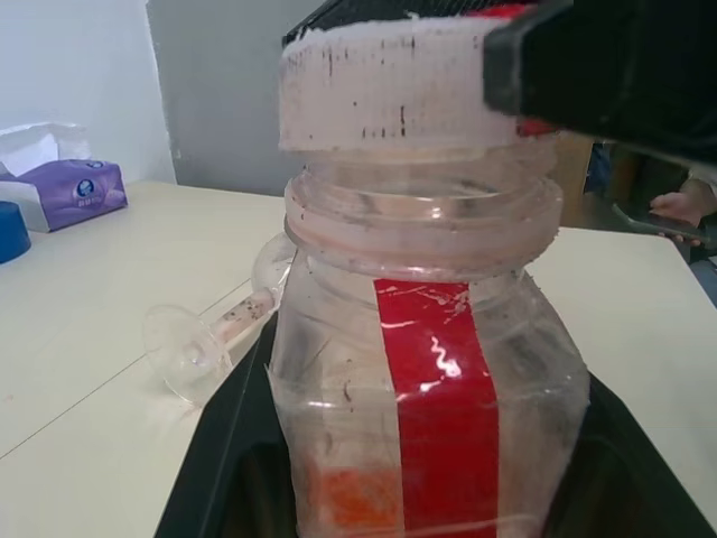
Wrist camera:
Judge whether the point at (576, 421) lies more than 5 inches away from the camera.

Nope.

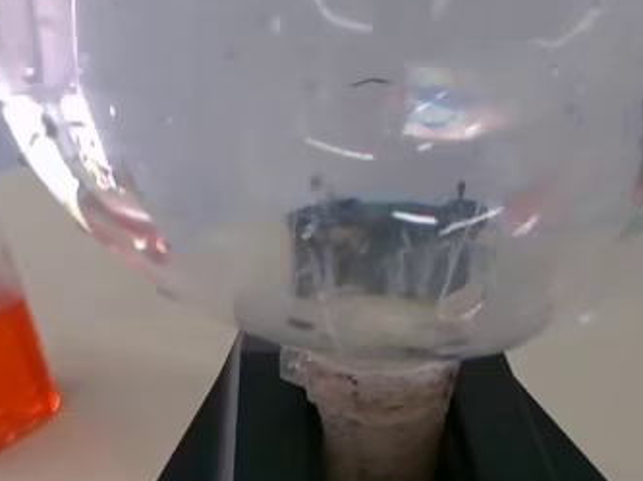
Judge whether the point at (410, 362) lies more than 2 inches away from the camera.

Yep.

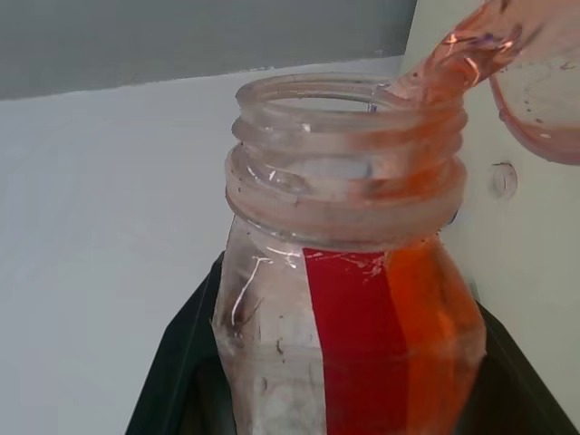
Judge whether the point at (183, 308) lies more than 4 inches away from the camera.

Nope.

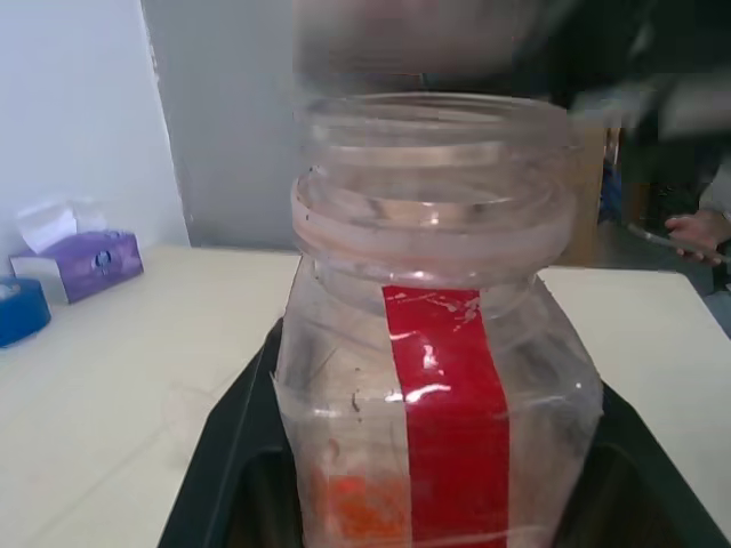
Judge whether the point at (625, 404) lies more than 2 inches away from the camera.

Yep.

